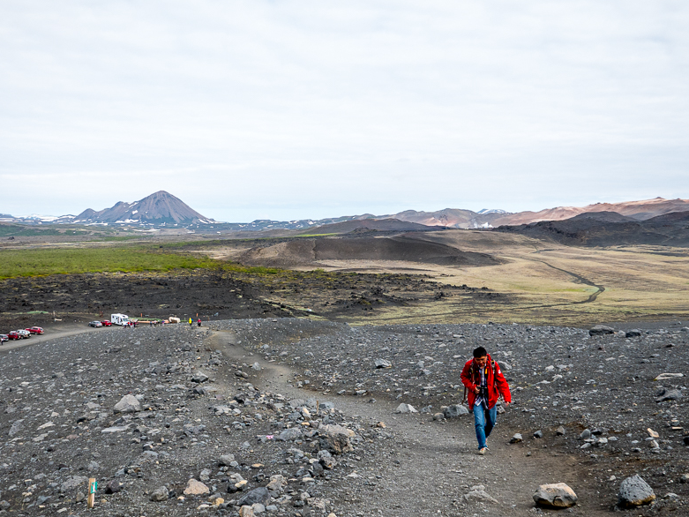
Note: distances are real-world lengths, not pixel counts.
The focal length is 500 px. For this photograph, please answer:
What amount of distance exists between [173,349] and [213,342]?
2.39m

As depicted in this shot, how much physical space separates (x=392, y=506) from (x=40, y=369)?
54.6ft

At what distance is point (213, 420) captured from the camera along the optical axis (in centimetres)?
1216

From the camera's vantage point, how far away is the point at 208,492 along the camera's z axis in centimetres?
836

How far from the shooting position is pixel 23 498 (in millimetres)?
8328

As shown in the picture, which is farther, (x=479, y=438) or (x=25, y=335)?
(x=25, y=335)

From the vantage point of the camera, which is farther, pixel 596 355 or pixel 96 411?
pixel 596 355

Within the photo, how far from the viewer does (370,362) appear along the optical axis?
19.9 m

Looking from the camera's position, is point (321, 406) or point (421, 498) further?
point (321, 406)

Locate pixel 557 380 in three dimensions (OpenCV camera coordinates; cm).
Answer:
(628, 369, 1532)

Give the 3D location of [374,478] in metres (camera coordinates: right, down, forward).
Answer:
(0.53, 4.16, 9.35)

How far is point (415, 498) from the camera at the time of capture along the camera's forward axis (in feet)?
28.2

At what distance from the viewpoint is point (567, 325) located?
34.6m

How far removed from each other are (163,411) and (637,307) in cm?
4279

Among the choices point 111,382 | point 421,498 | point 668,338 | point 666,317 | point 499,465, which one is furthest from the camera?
point 666,317

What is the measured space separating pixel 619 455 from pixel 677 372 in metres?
5.87

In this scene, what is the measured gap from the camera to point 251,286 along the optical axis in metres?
59.9

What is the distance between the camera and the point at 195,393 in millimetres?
14361

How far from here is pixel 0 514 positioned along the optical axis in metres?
7.69

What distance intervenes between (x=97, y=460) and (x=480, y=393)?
8.16m

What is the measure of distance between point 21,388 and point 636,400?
18.4 m

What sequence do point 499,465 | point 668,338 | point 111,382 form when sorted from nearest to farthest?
point 499,465
point 111,382
point 668,338

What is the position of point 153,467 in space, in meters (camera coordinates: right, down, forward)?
(-3.76, 4.12, 9.41)
